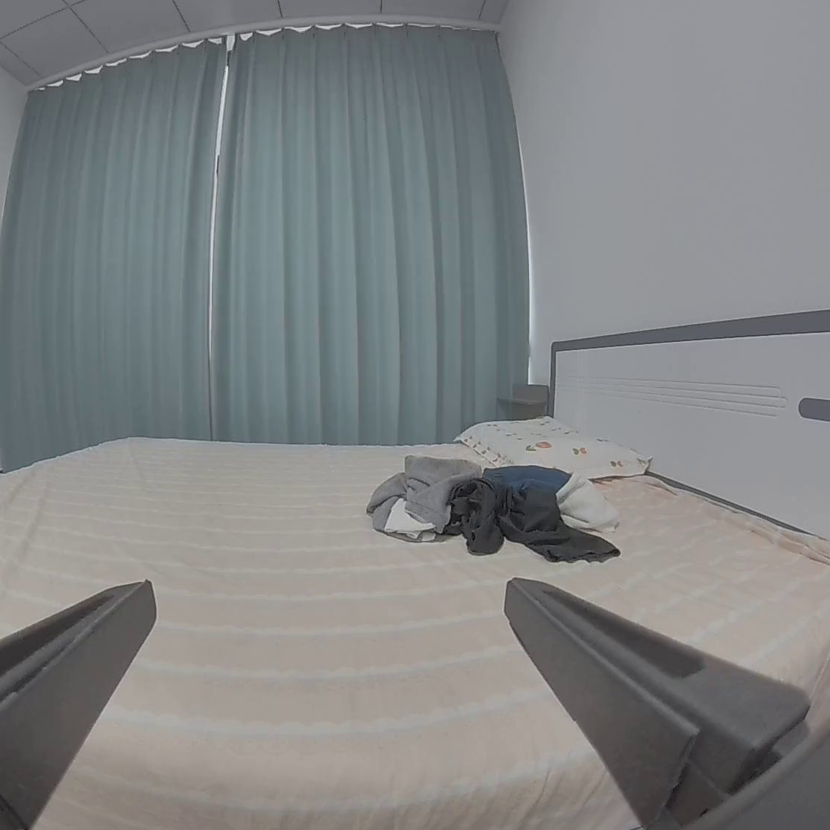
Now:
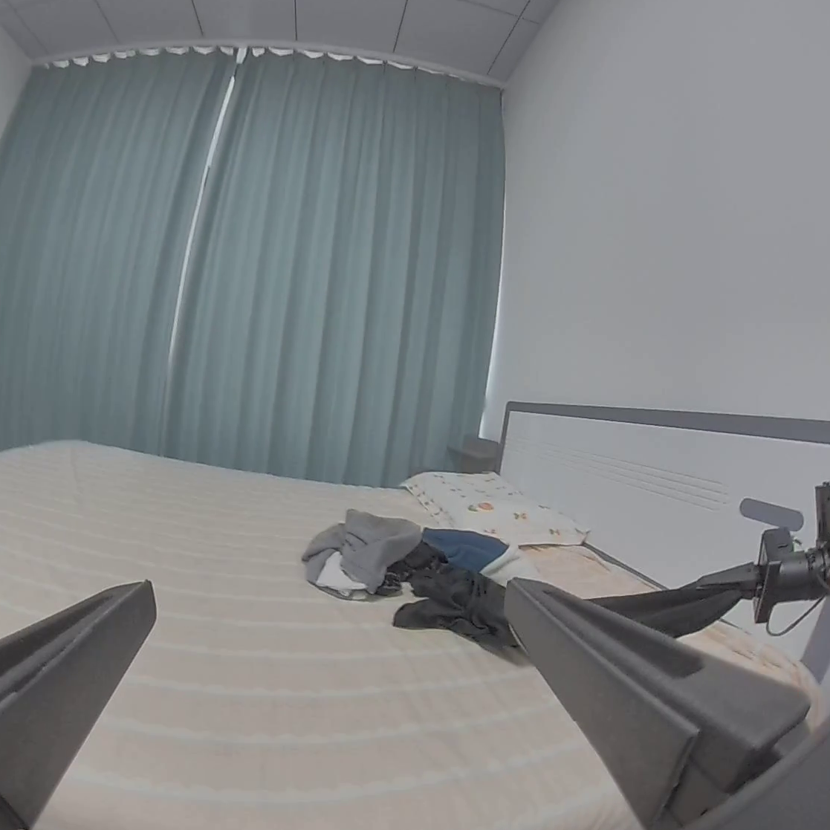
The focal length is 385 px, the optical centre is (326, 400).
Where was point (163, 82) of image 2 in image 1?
[159, 83]
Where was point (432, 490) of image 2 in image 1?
[487, 438]
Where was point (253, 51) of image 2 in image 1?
[241, 36]
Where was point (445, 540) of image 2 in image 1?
[507, 476]
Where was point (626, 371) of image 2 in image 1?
[666, 290]
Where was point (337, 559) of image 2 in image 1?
[402, 505]
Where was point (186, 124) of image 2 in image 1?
[190, 120]
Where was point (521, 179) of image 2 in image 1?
[531, 118]
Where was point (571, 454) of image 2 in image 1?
[622, 383]
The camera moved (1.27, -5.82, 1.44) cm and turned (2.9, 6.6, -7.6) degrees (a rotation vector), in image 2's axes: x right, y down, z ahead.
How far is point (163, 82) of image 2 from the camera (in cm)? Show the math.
In image 1: (159, 83)
Lens distortion: too large to triangulate
Depth ≈ 189.7 cm
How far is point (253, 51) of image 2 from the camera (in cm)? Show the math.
In image 1: (241, 36)
Lens distortion: too large to triangulate
Depth ≈ 191.5 cm
